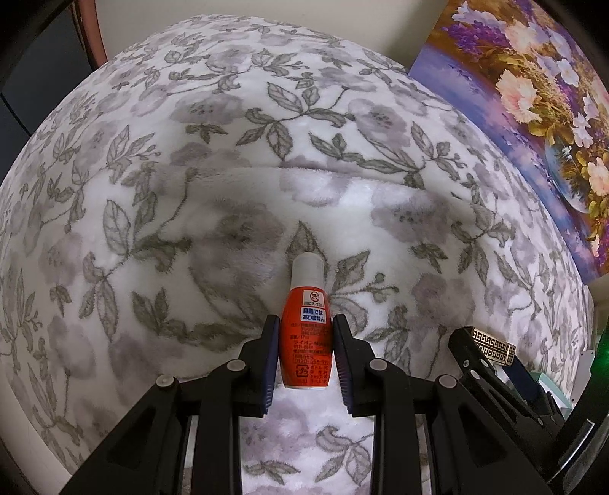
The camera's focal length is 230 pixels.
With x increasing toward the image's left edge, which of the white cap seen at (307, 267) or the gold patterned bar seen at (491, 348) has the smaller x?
the gold patterned bar

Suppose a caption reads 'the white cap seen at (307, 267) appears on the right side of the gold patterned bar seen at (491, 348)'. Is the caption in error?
yes

